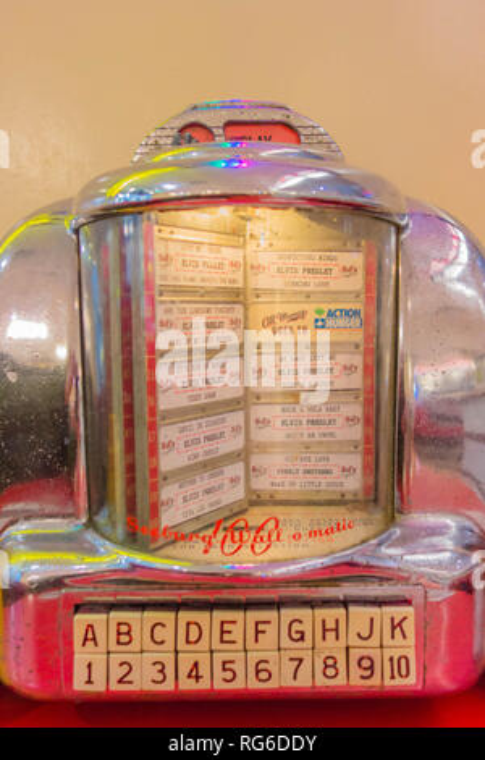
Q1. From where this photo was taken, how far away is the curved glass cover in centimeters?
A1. 37.8 centimeters

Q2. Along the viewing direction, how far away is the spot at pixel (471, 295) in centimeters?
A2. 37.2 centimeters

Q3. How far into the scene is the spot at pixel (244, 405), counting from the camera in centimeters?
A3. 38.5 centimeters

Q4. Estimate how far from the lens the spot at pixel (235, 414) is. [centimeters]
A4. 38.2 centimeters

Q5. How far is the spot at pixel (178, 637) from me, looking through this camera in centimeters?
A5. 35.0 centimeters

